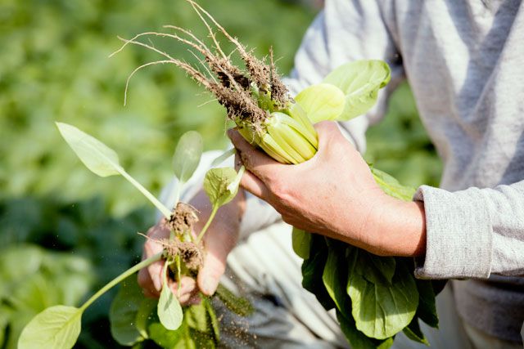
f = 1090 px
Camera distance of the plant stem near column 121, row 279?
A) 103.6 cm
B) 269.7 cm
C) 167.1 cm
A

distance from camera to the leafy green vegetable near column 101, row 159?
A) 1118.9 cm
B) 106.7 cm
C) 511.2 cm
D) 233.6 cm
B

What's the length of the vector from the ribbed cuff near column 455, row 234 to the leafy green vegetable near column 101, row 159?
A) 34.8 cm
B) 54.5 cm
A

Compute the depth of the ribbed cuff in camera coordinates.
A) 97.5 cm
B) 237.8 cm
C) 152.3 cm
A

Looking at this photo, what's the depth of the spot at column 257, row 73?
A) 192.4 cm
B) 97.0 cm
B

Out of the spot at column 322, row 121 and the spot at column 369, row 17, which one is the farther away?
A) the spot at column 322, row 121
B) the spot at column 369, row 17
B

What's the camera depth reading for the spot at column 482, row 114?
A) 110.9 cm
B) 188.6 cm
A

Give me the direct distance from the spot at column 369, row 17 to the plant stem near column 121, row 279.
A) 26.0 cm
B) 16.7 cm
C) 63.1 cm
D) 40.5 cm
D

